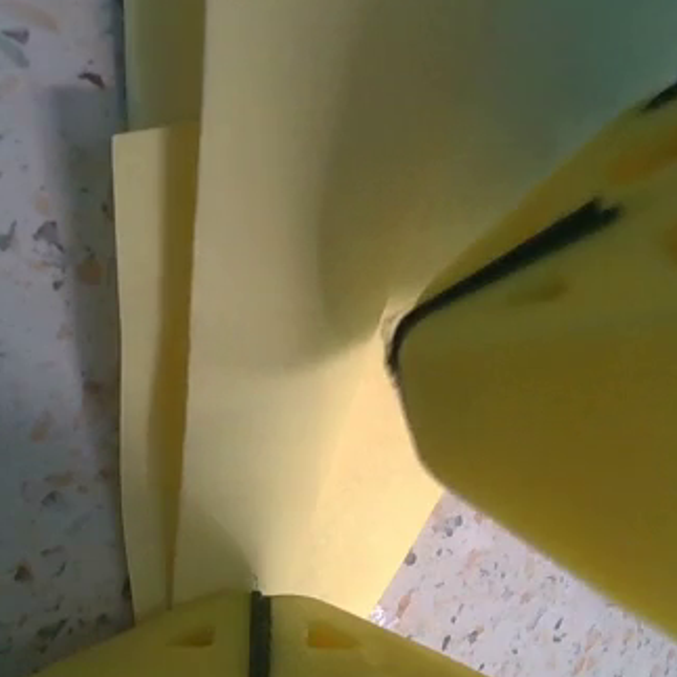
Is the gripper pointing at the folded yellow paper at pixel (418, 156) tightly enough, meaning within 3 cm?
No
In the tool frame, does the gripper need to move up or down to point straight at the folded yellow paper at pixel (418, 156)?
Up
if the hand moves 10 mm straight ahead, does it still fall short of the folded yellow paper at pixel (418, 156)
Yes
